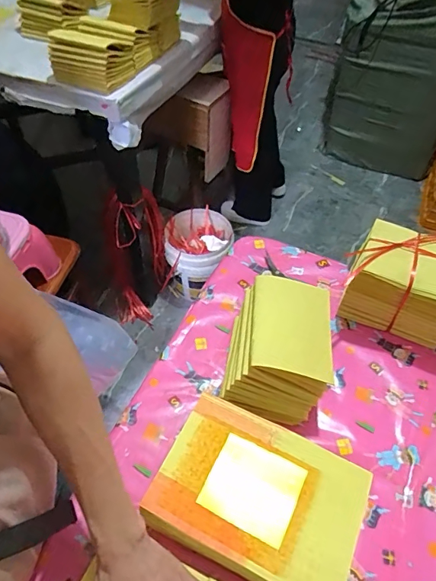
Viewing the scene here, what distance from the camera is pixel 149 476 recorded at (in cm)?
56.6

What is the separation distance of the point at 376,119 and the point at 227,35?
0.900 meters

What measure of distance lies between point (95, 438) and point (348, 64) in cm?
208.3

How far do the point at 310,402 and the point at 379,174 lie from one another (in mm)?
1801

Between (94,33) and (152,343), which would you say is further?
(152,343)

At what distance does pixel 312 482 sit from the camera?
50.8cm

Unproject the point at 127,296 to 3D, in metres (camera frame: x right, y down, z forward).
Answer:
(-0.345, 0.025, 1.658)

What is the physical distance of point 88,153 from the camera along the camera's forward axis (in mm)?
1860

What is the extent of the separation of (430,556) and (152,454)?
1.184 feet

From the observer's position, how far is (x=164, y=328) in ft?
5.240

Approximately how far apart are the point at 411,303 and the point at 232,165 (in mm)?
1392

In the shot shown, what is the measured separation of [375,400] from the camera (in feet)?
2.089

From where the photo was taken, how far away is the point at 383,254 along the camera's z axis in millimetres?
647

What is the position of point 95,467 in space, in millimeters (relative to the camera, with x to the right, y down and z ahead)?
(-115, 167, 408)

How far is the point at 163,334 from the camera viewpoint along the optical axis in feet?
5.238

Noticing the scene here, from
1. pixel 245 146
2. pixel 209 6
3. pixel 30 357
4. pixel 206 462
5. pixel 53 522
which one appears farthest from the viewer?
pixel 245 146

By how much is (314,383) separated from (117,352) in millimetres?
732

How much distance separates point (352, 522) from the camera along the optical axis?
479 millimetres

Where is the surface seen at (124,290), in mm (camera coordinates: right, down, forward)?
(-361, 1, 1674)

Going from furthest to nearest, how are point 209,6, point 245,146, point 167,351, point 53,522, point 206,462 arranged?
point 245,146, point 209,6, point 167,351, point 206,462, point 53,522

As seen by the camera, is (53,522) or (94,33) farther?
(94,33)

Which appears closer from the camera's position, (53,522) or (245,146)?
(53,522)

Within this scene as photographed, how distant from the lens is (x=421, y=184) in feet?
6.608
